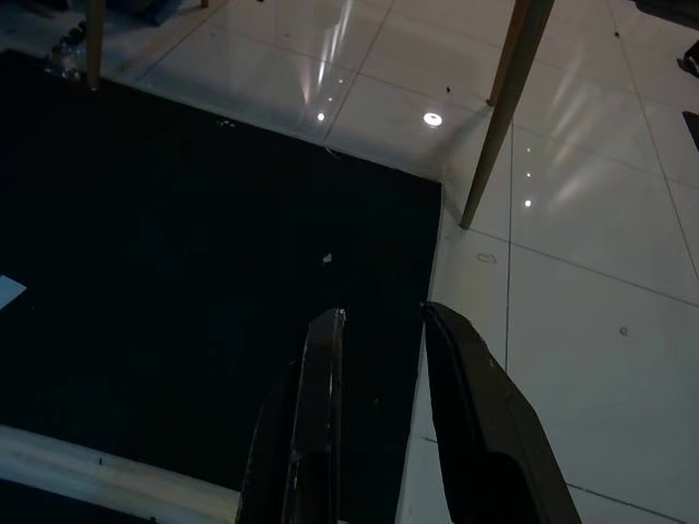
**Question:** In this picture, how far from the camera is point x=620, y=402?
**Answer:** ~90.7 centimetres

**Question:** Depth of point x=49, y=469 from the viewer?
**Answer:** ~67.3 centimetres

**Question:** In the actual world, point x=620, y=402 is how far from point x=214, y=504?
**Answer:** ~79.1 centimetres

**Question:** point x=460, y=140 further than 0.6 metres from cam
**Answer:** Yes

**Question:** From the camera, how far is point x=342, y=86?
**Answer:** ~141.8 centimetres

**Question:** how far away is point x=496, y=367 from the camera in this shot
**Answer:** ~8.4 centimetres

